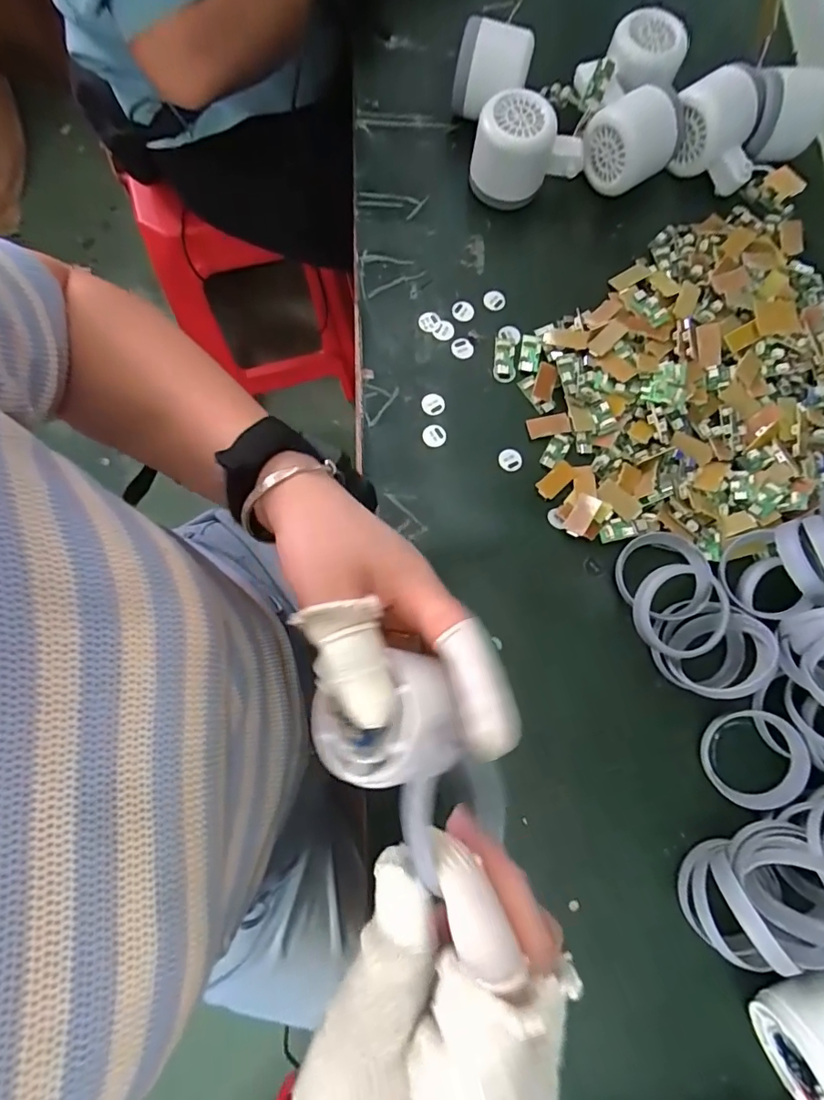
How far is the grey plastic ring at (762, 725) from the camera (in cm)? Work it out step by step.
Edge pixels: (699, 760), (811, 760)
True size ≈ 7.0 cm
Apparent size = 811 - 699 = 112 px
Focal length ≈ 510 px
Depth = focal length · true size / apparent size = 510 · 7.0 / 112 = 31.9 cm
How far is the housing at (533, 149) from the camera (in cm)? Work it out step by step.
Edge pixels: (521, 88), (521, 207)
True size ≈ 9.5 cm
Apparent size = 207 - 88 = 119 px
Depth = focal length · true size / apparent size = 510 · 9.5 / 119 = 40.7 cm
